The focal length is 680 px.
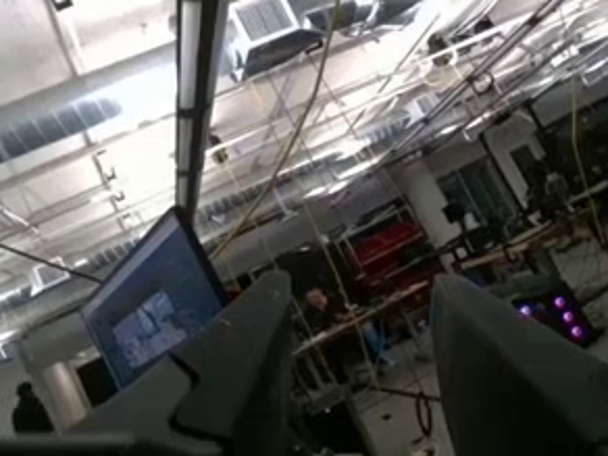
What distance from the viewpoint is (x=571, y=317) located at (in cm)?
491.3

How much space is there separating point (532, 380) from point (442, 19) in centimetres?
578.3

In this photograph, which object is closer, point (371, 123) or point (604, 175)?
point (604, 175)

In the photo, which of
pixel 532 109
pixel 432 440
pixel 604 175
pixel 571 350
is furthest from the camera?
pixel 532 109

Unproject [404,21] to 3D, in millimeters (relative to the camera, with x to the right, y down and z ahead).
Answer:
(711, -1456, 4692)

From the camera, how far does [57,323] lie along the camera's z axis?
5.764 m

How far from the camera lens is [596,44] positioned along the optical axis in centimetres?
564.1

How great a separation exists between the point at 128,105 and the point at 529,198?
3412mm

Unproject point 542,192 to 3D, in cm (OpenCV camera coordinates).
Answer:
(189.1, -28.7, 536.8)

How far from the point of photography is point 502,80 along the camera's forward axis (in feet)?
18.585

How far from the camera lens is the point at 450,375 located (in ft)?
0.307

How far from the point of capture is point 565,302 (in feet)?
16.339

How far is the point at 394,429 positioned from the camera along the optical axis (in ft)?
16.515

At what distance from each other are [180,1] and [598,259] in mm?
4470

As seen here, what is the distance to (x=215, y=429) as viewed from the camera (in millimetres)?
62

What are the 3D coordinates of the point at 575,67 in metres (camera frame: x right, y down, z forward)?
(2.295, -1.358, 5.641)

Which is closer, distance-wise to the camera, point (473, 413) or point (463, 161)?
point (473, 413)

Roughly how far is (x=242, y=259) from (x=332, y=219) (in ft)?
2.778

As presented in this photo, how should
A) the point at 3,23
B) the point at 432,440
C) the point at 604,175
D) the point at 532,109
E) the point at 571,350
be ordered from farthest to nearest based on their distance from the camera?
1. the point at 532,109
2. the point at 604,175
3. the point at 432,440
4. the point at 3,23
5. the point at 571,350

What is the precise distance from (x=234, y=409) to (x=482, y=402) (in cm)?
3.3

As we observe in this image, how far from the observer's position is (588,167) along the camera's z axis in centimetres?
500.6

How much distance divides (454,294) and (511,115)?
594.3 centimetres

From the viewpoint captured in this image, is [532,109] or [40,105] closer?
[40,105]
